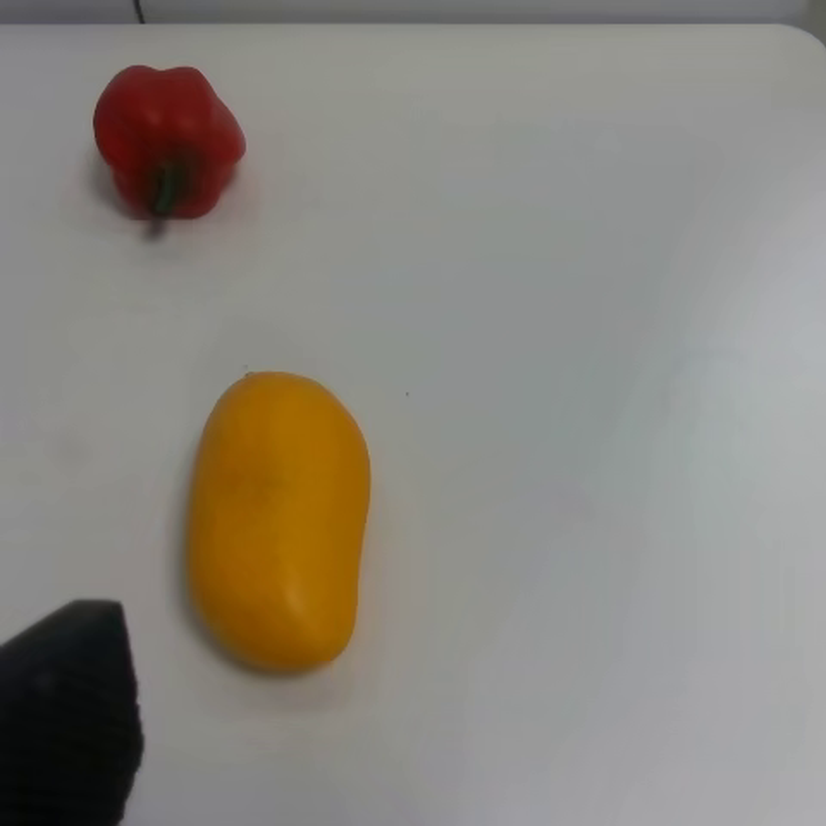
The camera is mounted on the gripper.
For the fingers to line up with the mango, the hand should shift 4 inches left.
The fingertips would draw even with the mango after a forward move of 9 inches.
